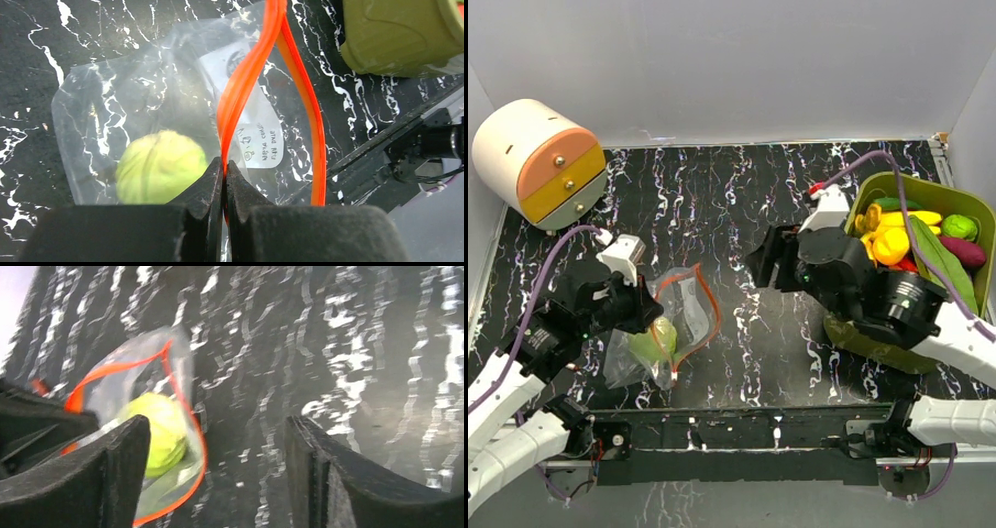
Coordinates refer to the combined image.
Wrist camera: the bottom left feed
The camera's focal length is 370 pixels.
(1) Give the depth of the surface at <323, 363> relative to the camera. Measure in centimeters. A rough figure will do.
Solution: 43
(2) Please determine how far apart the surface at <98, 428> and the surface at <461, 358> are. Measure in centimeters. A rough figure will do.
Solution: 36
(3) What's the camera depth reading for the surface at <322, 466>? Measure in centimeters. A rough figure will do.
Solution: 9
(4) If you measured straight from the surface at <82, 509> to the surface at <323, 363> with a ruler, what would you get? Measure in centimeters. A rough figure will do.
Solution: 38
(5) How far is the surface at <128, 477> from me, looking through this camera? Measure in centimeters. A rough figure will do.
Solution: 12
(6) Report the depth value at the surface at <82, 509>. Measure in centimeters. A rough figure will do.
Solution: 8
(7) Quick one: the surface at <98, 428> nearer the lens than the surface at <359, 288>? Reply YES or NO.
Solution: YES
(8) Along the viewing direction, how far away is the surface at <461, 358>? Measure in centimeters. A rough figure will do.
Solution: 38
